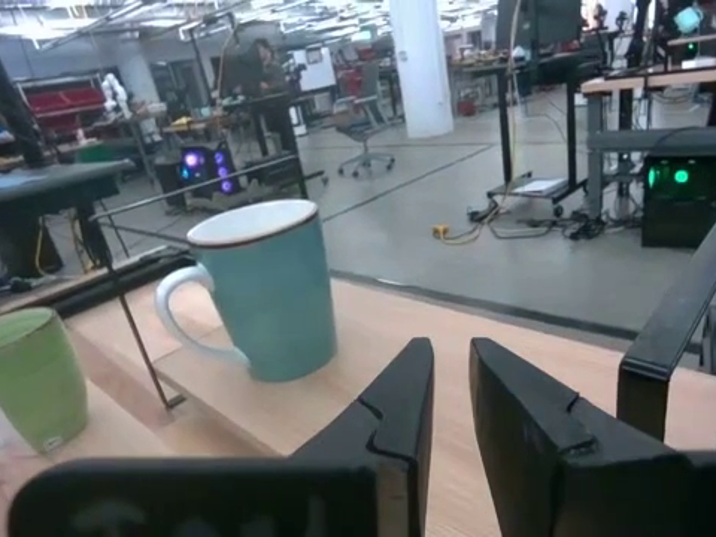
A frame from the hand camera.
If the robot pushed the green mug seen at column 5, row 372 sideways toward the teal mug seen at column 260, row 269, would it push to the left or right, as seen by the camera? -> right
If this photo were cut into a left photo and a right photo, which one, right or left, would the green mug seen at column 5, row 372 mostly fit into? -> left
